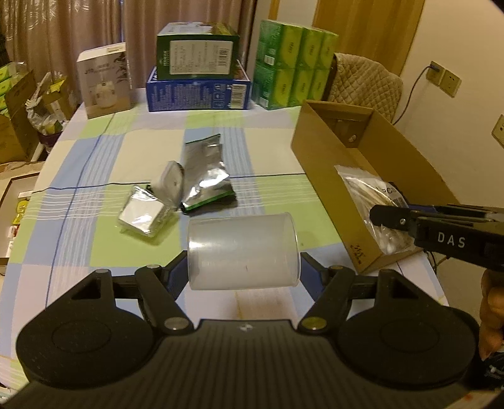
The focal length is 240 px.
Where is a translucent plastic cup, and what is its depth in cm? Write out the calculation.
Location: (243, 251)
Edge pixels: (187, 255), (299, 249)
Apparent span = sqrt((299 - 187)**2 + (255 - 249)**2) = 112 px
Actual span ~ 6.8 cm
Depth = focal length * actual span / apparent span = 240 * 6.8 / 112 = 14.6 cm
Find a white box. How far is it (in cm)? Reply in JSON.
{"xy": [104, 82], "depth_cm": 47.7}
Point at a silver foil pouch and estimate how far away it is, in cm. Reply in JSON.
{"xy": [205, 170], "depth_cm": 38.3}
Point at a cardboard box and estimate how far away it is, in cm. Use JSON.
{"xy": [328, 157], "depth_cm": 39.3}
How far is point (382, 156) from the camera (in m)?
0.504
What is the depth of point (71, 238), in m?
0.309
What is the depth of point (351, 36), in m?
0.654
